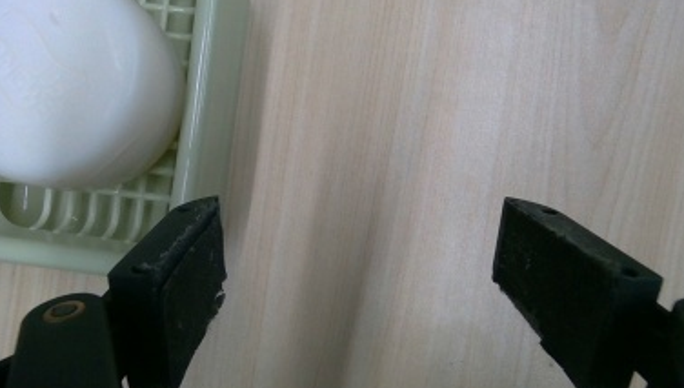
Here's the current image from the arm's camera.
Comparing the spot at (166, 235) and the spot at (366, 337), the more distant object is the spot at (366, 337).
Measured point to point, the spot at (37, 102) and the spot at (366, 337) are 13.6 cm apart.
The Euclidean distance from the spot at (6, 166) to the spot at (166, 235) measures 6.8 cm.
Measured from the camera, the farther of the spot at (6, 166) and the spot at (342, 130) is the spot at (342, 130).
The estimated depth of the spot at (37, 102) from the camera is 10.3 cm.
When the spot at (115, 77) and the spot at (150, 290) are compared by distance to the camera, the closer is the spot at (150, 290).
